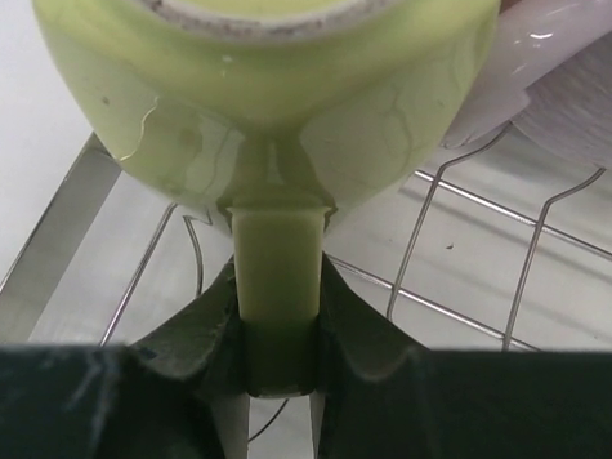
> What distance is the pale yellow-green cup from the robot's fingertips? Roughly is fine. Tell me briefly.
From the fingertips, the distance to the pale yellow-green cup comes to 10 cm.
